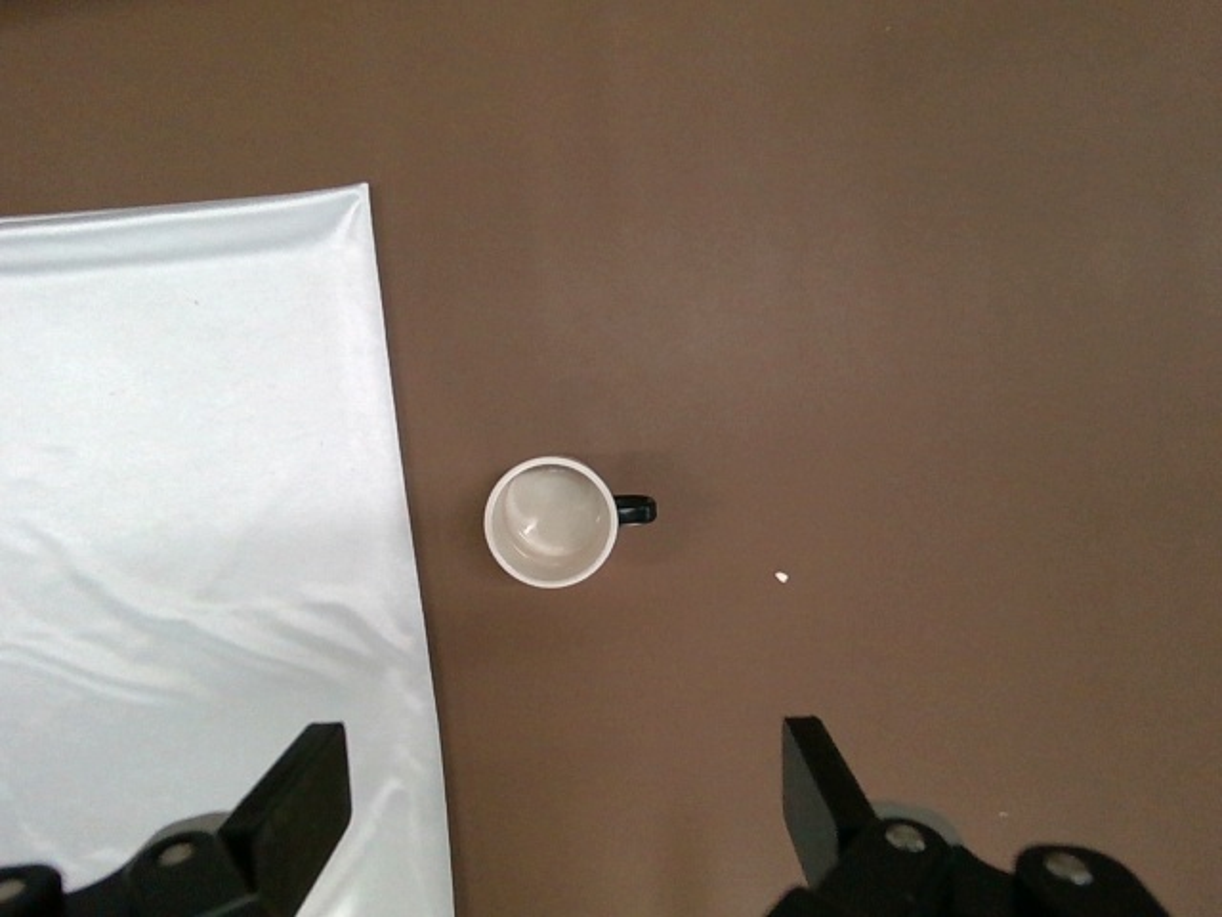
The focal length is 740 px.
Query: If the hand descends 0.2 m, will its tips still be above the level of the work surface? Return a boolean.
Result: true
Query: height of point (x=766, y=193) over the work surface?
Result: 0.000 m
